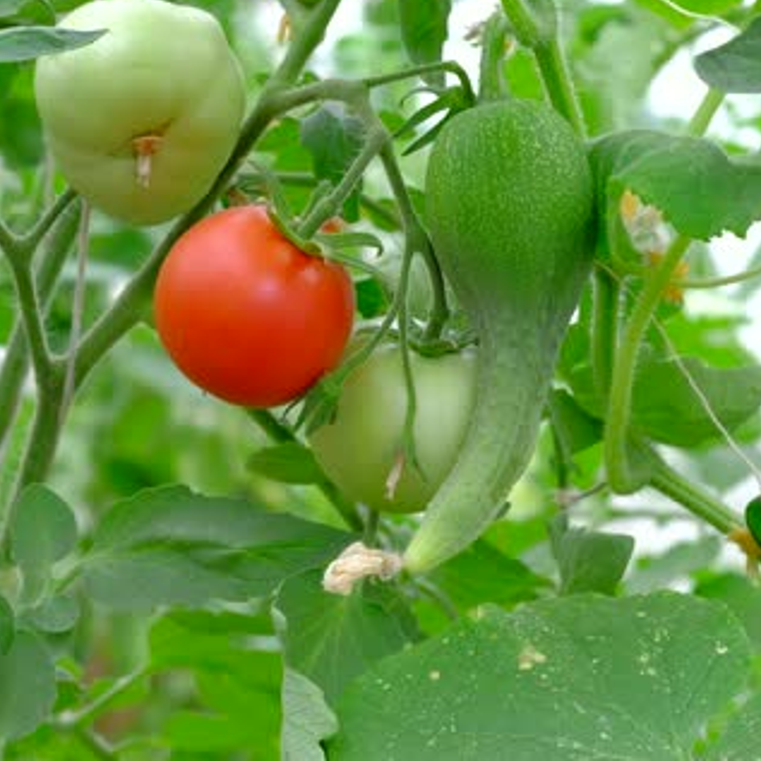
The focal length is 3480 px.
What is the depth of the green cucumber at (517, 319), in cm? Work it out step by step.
Endpoints: (496, 100), (472, 543)
Physical size ≈ 13.5 cm
Size in pixels = √((496 − 472)² + (543 − 100)²) = 444 px
Depth = focal length × physical size / size in pixels = 3480 × 13.5 / 444 = 105.8 cm
